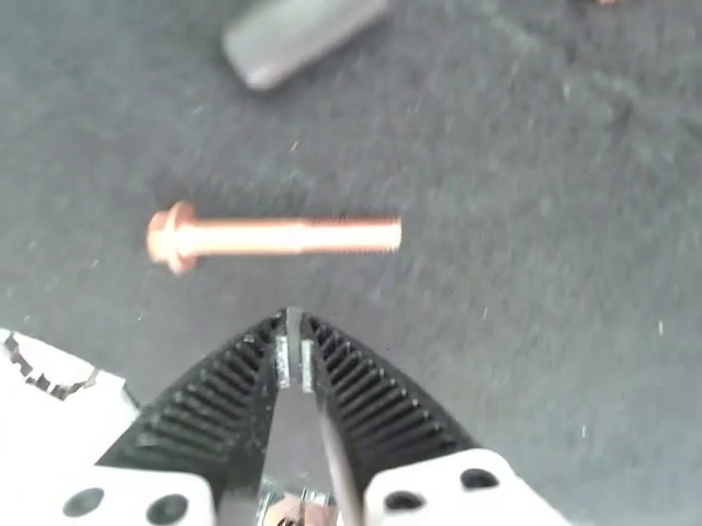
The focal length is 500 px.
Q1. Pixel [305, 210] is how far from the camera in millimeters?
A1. About 150 mm.

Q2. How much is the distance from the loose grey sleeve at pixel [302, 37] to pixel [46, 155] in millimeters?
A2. About 97 mm.

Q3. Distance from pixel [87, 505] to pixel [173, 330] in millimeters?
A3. About 132 mm.

